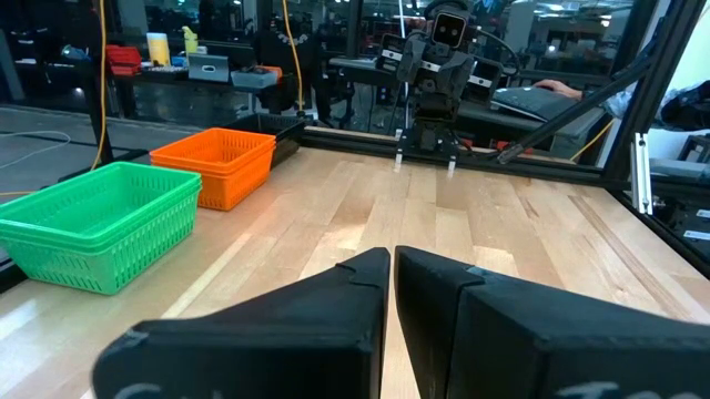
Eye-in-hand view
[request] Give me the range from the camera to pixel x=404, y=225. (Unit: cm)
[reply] 51.2 centimeters.
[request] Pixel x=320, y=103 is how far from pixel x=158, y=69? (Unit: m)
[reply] 1.300 meters.
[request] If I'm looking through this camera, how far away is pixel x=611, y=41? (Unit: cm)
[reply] 280.1 centimeters.
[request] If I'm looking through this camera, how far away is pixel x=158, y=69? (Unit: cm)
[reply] 191.5 centimeters.
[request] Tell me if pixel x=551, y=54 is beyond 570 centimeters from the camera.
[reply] Nope.
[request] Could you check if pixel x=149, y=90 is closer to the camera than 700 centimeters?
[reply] Yep.
